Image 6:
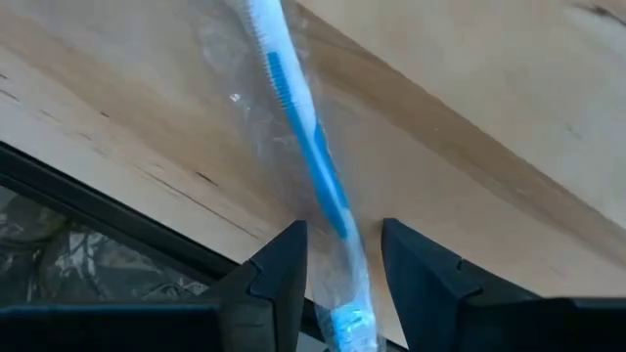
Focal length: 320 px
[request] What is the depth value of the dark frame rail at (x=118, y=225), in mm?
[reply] 109 mm
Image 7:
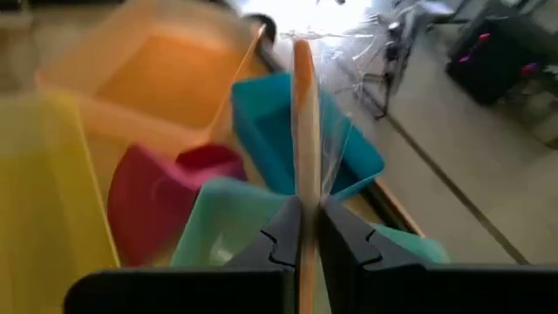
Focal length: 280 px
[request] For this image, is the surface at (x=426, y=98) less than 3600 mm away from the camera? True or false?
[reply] true
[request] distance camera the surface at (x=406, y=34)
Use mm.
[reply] 1685 mm
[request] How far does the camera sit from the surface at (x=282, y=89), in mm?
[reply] 408 mm
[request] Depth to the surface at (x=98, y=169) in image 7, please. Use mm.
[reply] 308 mm
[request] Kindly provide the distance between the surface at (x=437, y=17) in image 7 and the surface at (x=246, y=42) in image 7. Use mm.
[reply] 3091 mm
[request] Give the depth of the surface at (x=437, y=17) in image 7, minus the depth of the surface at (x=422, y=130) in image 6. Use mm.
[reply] 2740 mm
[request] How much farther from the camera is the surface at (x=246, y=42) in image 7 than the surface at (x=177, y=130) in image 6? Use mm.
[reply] 378 mm
